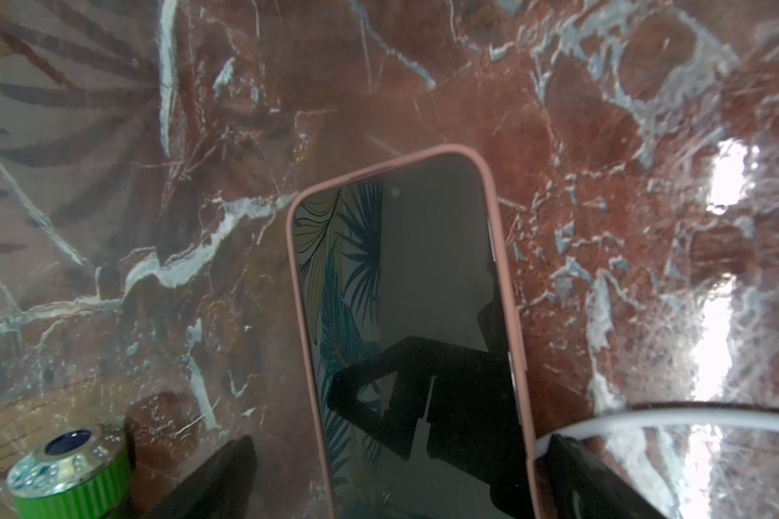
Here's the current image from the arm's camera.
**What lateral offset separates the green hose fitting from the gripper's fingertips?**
About 145 mm to the left, I think.

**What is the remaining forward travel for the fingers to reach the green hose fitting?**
Roughly 21 mm ahead of the tips.

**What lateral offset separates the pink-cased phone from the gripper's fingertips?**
That's 16 mm to the right.

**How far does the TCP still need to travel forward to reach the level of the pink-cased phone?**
Approximately 49 mm.

